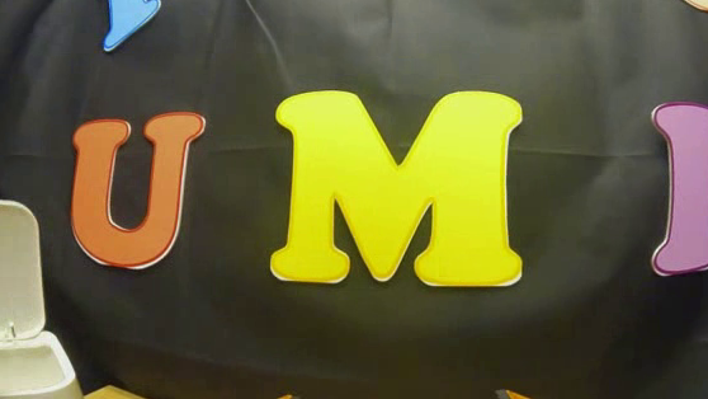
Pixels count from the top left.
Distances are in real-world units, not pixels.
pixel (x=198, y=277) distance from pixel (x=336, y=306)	23.0 cm.
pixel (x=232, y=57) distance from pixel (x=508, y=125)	47.2 cm.
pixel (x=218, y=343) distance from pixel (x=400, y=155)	43.8 cm.
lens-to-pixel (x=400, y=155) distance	57.0 cm.
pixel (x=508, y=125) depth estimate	54.8 cm.
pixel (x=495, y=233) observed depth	53.0 cm.
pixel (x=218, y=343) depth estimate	59.5 cm.
